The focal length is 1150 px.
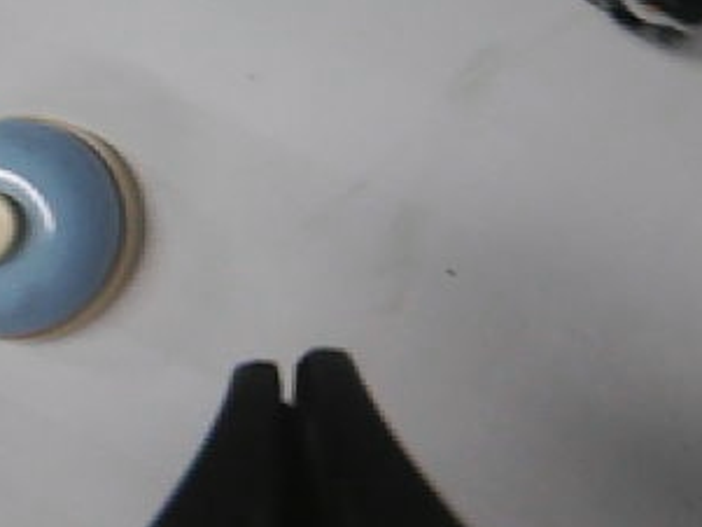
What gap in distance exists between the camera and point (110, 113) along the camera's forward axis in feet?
1.06

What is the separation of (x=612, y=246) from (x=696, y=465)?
0.202 feet

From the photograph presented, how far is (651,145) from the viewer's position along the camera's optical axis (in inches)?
12.65

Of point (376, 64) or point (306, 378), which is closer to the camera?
point (306, 378)

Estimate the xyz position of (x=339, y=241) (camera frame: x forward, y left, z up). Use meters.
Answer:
(0.323, 0.003, 0.006)

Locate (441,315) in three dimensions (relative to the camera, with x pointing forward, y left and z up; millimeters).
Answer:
(323, -25, -14)

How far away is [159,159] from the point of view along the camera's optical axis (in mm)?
322

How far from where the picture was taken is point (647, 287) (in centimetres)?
32.2

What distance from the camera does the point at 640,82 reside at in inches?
12.63

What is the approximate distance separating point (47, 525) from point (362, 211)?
0.12m

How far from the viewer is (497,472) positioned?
0.32 m

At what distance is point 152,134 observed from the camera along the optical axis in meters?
0.32

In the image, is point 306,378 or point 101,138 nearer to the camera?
point 306,378

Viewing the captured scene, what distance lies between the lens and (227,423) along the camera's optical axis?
9.9 centimetres

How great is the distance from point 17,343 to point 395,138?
0.12 metres

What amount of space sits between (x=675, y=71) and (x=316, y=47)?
3.92 inches

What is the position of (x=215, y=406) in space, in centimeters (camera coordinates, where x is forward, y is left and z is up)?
(32.3, 3.8, -3.9)

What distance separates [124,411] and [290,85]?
10.2cm

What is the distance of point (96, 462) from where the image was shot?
0.32m

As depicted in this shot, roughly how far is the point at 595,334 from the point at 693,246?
0.04 metres

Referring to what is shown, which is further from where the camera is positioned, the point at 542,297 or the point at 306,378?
the point at 542,297
